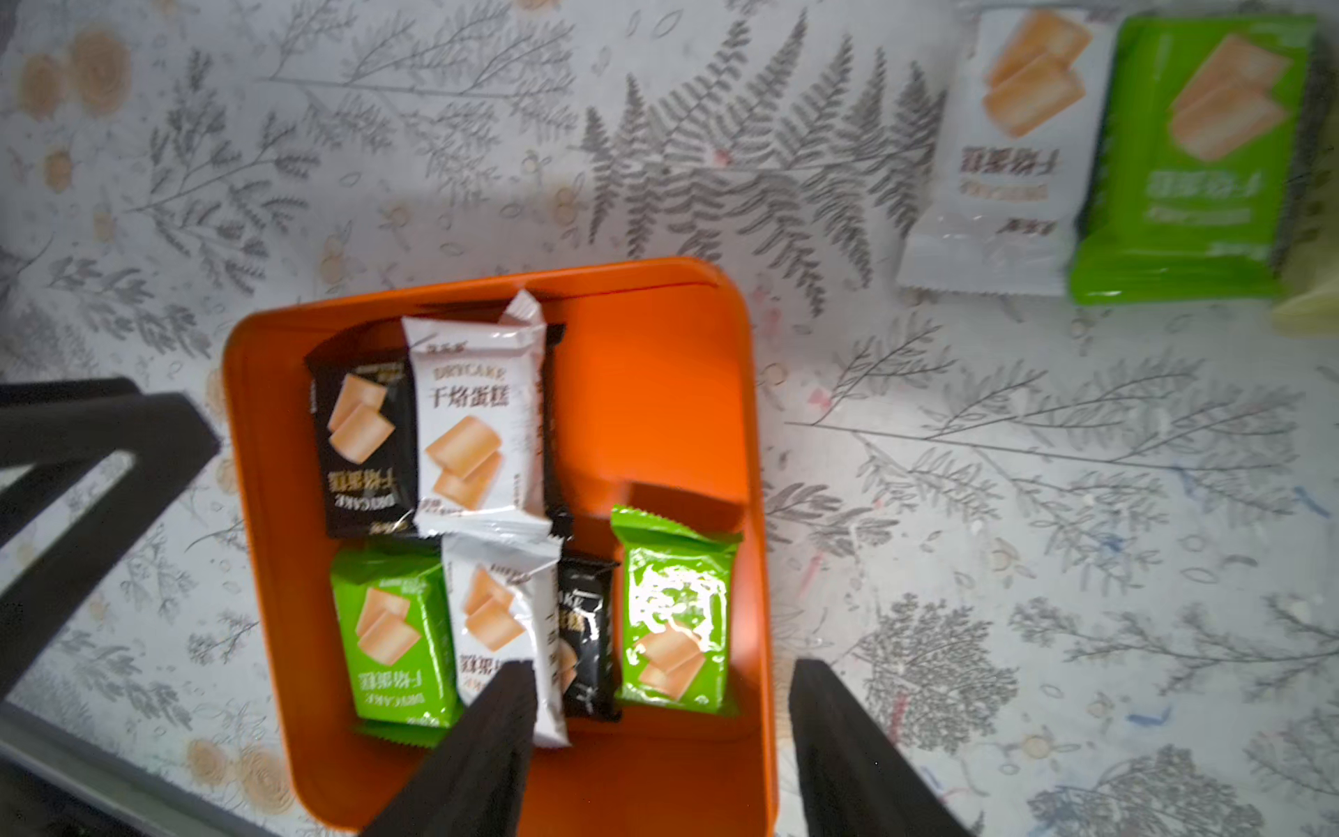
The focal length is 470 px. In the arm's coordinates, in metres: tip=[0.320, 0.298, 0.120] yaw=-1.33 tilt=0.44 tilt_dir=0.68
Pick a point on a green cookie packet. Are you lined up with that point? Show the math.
Green cookie packet: pixel (388, 588)
Going straight down, the gripper lands at: (709, 543)
Offset right in the picture ≈ -0.128 m
Offset up in the picture ≈ -0.021 m
Picture right, in the arm's axes = (cos(yaw), sin(yaw)) = (cos(-1.33), sin(-1.33)) = (0.238, -0.971)
Picture up, in the arm's axes = (-sin(yaw), cos(yaw)) = (0.971, 0.238)
Move = offset right × picture right + offset up × picture up = -0.128 × (0.238, -0.971) + (-0.021) × (0.971, 0.238) = (-0.051, 0.119) m
Target = tip + move = (0.320, 0.298) + (-0.051, 0.119) = (0.269, 0.417) m
Distance to move = √((-0.051)² + 0.119²) = 0.129 m
Lined up (within 0.02 m)? 0.129 ≥ 0.02, so no
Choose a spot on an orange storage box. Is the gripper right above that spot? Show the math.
Orange storage box: pixel (653, 361)
Going straight down, the gripper lands at: (709, 543)
Offset right in the picture ≈ -0.025 m
Offset up in the picture ≈ 0.065 m
Picture right, in the arm's axes = (cos(yaw), sin(yaw)) = (cos(-1.33), sin(-1.33)) = (0.238, -0.971)
Picture up, in the arm's axes = (-sin(yaw), cos(yaw)) = (0.971, 0.238)
Move = offset right × picture right + offset up × picture up = -0.025 × (0.238, -0.971) + 0.065 × (0.971, 0.238) = (0.057, 0.040) m
Target = tip + move = (0.320, 0.298) + (0.057, 0.040) = (0.377, 0.338) m
Distance to move = √(0.057² + 0.040²) = 0.070 m
Lined up (within 0.02 m)? 0.070 ≥ 0.02, so no
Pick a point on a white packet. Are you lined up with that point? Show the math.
White packet: pixel (992, 239)
Going straight down, the gripper lands at: (709, 543)
Offset right in the picture ≈ 0.093 m
Offset up in the picture ≈ 0.103 m
Picture right, in the arm's axes = (cos(yaw), sin(yaw)) = (cos(-1.33), sin(-1.33)) = (0.238, -0.971)
Picture up, in the arm's axes = (-sin(yaw), cos(yaw)) = (0.971, 0.238)
Move = offset right × picture right + offset up × picture up = 0.093 × (0.238, -0.971) + 0.103 × (0.971, 0.238) = (0.122, -0.066) m
Target = tip + move = (0.320, 0.298) + (0.122, -0.066) = (0.442, 0.232) m
Distance to move = √(0.122² + (-0.066)²) = 0.139 m
Lined up (within 0.02 m)? 0.139 ≥ 0.02, so no
